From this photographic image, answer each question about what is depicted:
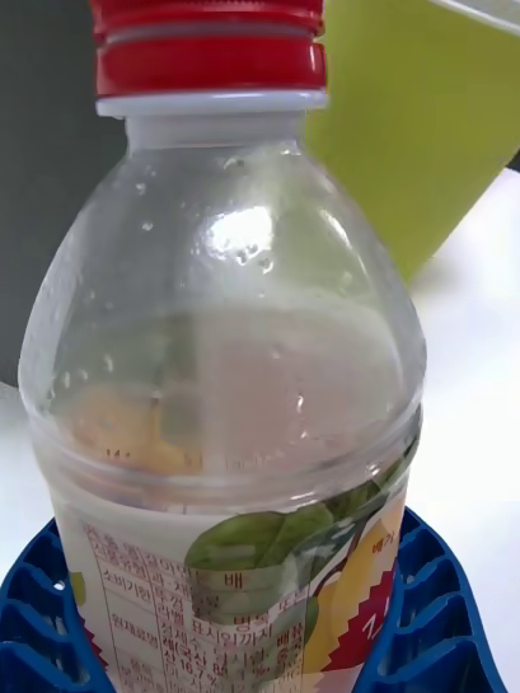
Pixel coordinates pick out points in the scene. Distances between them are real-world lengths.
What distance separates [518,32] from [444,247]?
288 millimetres

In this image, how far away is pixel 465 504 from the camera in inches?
12.94

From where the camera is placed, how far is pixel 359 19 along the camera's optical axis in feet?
1.066

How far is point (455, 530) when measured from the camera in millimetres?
313

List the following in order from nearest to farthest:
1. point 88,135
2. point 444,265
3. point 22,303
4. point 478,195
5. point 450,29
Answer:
1. point 88,135
2. point 22,303
3. point 450,29
4. point 478,195
5. point 444,265

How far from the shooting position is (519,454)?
37.2 centimetres

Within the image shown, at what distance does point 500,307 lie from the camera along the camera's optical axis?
0.505m

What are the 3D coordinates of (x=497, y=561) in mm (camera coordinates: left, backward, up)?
(-143, -306, -130)

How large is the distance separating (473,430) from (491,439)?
14 millimetres

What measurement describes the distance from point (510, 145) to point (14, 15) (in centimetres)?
33.4

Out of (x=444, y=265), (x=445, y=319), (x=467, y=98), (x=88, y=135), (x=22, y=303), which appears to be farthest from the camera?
(x=444, y=265)

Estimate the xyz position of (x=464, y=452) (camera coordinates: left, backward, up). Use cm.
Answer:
(-14.5, -36.0, -7.5)

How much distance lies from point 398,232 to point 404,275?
0.058 meters

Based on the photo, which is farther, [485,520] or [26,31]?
[485,520]

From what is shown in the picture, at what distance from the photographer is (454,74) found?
30.9 cm

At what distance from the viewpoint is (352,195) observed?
1.287 ft

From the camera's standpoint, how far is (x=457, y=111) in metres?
0.326

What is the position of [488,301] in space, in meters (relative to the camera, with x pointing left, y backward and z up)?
(-0.228, -0.505, 0.045)

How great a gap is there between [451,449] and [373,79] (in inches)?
10.26

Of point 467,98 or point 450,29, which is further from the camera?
point 467,98

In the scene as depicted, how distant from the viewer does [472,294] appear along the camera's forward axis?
0.507 metres

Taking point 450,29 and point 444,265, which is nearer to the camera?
point 450,29

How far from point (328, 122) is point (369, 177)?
52 mm
